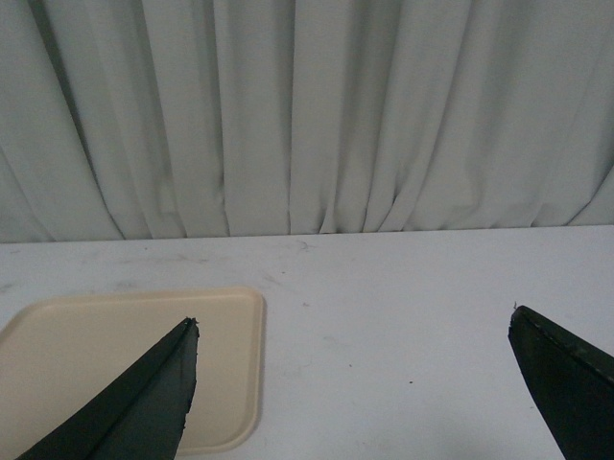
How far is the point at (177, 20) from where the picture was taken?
440 mm

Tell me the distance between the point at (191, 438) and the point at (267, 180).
357 mm

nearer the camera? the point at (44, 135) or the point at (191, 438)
the point at (191, 438)

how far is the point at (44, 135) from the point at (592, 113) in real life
768 mm

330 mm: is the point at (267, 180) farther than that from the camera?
yep

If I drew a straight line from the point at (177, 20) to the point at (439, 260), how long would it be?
481 mm

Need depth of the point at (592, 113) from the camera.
538 mm

